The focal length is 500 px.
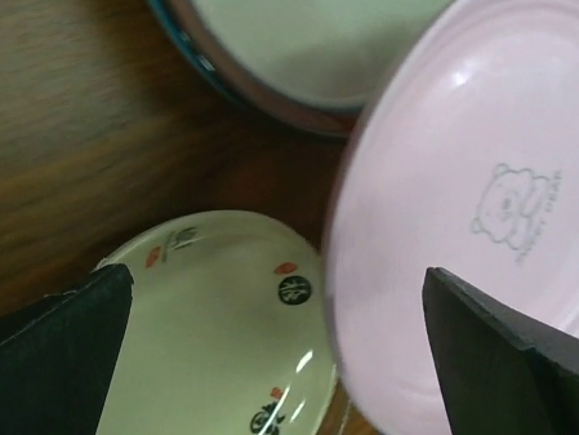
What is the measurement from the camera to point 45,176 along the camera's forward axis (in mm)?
199

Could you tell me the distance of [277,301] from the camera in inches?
9.81

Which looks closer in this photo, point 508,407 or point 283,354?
point 508,407

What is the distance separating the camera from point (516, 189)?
0.202 m

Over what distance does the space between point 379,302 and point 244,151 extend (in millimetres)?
107

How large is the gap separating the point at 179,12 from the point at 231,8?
0.089 ft

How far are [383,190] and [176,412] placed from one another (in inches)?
5.39

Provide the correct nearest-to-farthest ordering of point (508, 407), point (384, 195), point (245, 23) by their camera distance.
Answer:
point (508, 407) → point (384, 195) → point (245, 23)

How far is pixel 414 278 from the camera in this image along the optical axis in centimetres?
18.7

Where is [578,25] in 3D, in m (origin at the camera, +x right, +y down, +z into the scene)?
(0.107, -0.071, 0.178)

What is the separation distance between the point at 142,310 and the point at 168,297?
12 millimetres

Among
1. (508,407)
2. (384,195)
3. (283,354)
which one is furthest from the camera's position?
(283,354)

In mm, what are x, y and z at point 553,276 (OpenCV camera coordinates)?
(122, 27, 228)

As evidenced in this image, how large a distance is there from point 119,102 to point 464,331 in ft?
0.539

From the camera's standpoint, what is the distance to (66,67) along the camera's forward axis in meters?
0.197

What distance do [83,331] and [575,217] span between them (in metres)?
0.209

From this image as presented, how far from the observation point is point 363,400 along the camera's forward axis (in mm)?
171

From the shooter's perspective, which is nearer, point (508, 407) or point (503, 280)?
point (508, 407)

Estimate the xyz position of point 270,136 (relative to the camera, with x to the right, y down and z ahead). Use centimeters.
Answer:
(-1.0, -4.1, 25.2)

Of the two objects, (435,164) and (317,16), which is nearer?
(435,164)

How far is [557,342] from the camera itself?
91mm

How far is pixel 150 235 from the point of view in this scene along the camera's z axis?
0.187 m

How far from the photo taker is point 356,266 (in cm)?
16.4
